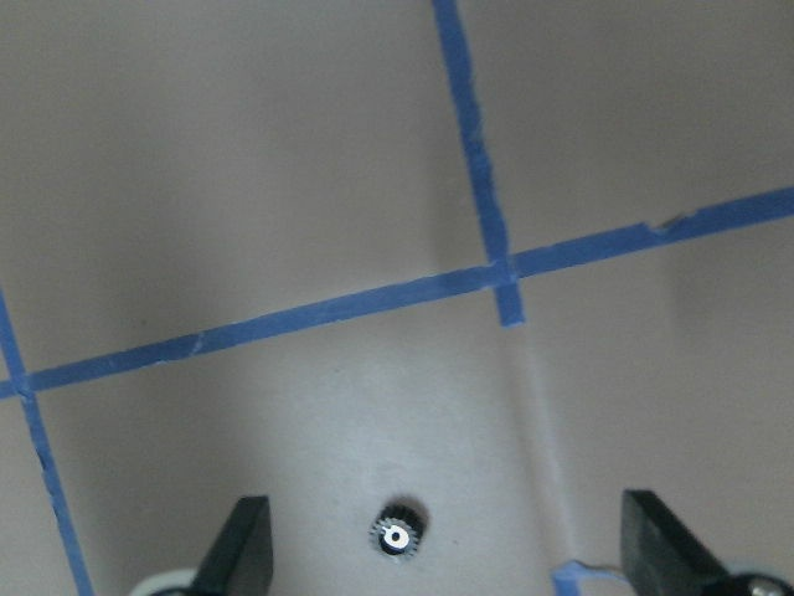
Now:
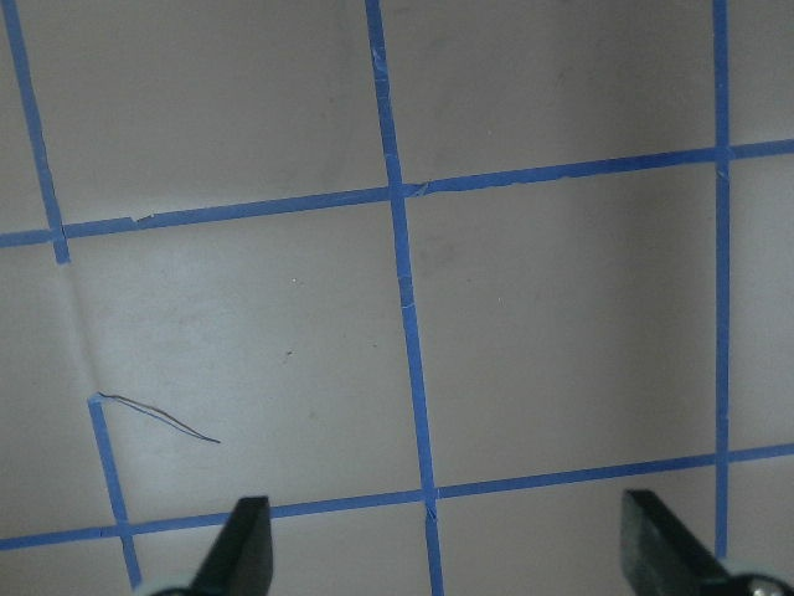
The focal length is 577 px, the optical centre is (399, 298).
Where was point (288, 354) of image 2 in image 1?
out of view
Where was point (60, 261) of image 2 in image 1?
[506, 320]
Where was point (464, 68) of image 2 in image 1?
out of view
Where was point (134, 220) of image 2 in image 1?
[653, 226]
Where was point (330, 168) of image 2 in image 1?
out of view
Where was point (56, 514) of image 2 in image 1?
out of view
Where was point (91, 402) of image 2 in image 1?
[557, 579]
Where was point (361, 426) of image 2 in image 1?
out of view
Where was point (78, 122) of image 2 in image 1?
[543, 53]
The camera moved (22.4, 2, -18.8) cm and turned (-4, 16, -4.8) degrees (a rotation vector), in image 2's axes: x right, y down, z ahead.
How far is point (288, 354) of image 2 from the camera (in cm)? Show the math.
Same point in image 1: out of view, so can't triangulate
Estimated depth ≈ 43.8 cm
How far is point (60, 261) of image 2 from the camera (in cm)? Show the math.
Same point in image 1: (506, 320)
Lens distortion: small
With the camera's turn undone = (506, 320) rotated by (4, -16, 4.8) degrees = (343, 281)
Parallax in x = 343 - 60 = 283 px
Pixels from centre = 343 - 399 = -56 px
Depth = (focal length · move right - pixels from centre · move ahead) / parallax = (577 · 22.4 - (-56) · (-18.8)) / 283 = (12924.8 - 1052.8) / 283 = 11872 / 283 = 42.0 cm
